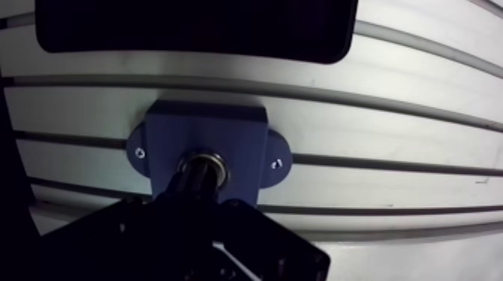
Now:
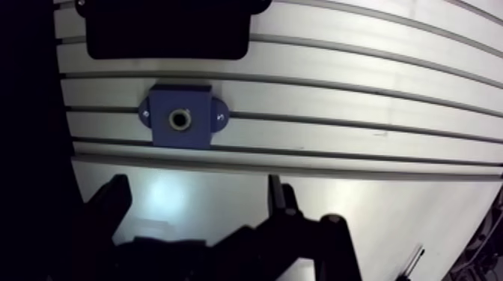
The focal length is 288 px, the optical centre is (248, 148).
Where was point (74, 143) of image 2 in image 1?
[33, 186]
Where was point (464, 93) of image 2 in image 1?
out of view
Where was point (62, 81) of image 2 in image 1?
[6, 90]
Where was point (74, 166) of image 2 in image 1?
[35, 220]
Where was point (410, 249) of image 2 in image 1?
out of view
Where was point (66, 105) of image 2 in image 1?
[15, 130]
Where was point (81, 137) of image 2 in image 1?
[42, 179]
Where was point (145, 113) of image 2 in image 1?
[138, 151]
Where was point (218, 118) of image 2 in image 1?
[273, 165]
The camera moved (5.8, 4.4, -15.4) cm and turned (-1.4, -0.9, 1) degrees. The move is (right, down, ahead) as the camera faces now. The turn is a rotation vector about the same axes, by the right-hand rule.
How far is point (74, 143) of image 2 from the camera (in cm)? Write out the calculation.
Same point in image 1: (33, 186)
Lens distortion: too large to triangulate
Estimated depth ≈ 38.7 cm
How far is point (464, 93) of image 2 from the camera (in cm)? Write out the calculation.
Same point in image 1: out of view, so can't triangulate
Estimated depth ≈ 34.0 cm
